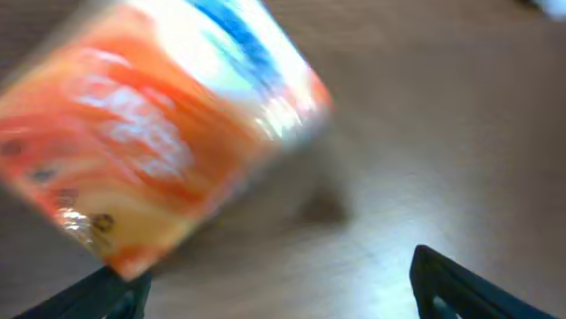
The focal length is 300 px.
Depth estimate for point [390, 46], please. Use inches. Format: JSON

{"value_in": 4.4}

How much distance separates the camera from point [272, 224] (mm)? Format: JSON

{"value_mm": 109}

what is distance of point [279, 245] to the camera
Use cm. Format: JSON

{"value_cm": 11.0}

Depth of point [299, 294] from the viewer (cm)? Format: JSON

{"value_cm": 11.3}

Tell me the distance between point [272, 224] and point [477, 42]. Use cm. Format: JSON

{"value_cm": 11.2}

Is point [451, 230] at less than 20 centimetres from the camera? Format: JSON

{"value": true}

